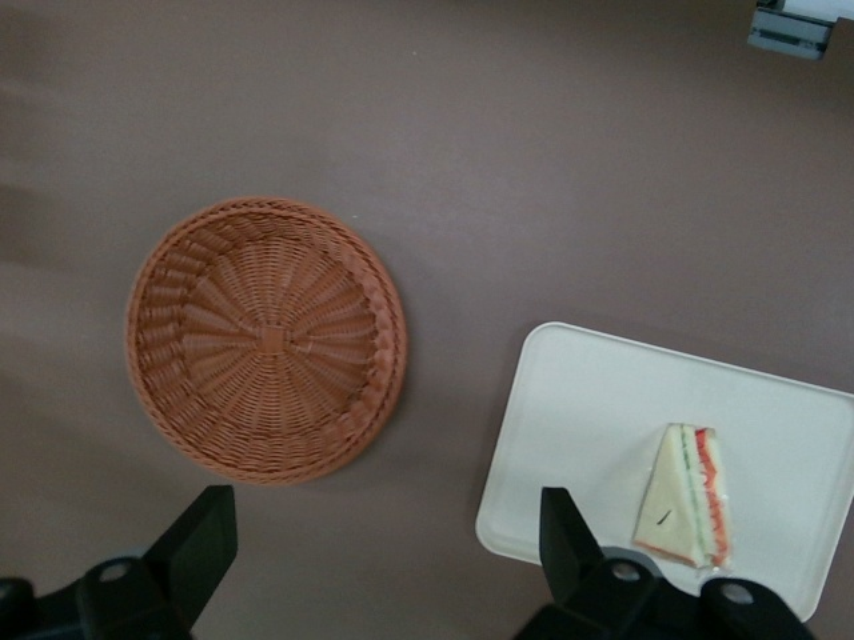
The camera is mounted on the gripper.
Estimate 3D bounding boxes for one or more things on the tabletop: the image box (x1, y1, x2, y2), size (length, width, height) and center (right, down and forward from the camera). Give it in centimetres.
brown wicker basket: [127, 199, 407, 484]; [28.3, 28.1, 5.8]; [-16.2, 2.4, 54.8] cm

